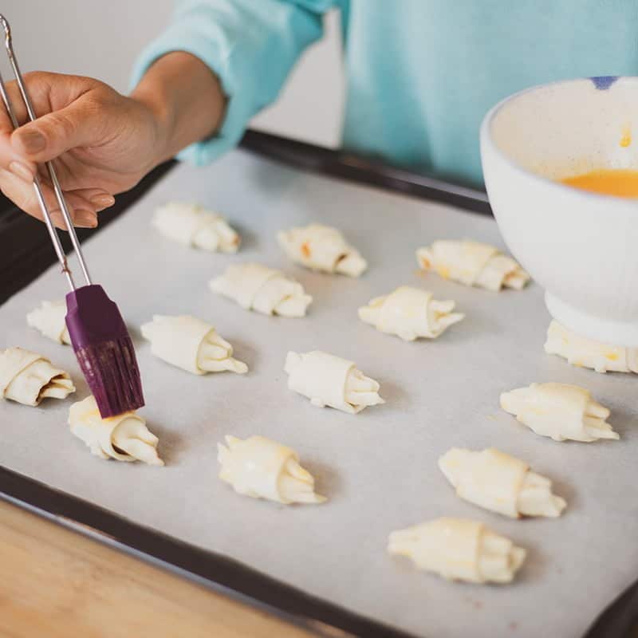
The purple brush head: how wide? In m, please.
0.032 m
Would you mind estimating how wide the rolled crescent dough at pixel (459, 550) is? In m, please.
0.030 m
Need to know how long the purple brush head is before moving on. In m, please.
0.072 m
